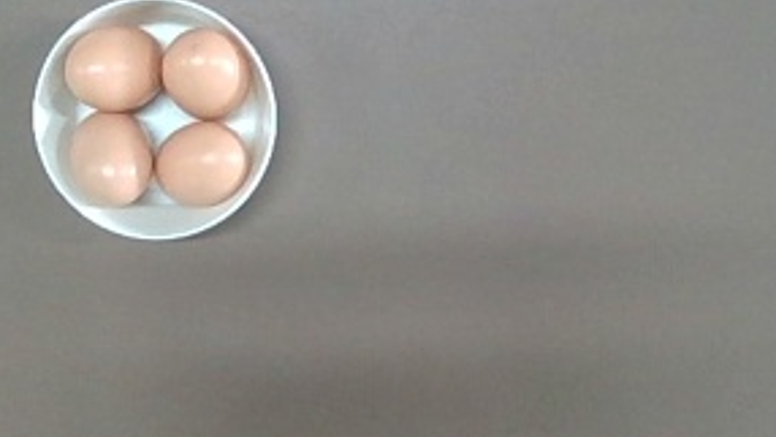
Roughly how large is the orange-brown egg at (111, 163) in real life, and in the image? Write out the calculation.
Actual span ~ 4.4 cm
Opposite edges: (111, 115), (111, 204)
Span in pixels = 204 - 115 = 89 px
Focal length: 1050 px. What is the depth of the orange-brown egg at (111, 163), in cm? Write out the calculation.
Depth = focal length * actual span / span in pixels = 1050 * 4.4 / 89 = 51.9 cm
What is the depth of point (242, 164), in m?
0.52
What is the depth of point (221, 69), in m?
0.51
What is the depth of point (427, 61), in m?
0.55
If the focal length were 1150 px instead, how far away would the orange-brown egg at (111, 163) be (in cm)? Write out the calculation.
Depth = focal length * actual span / span in pixels = 1150 * 4.4 / 89 = 56.9 cm
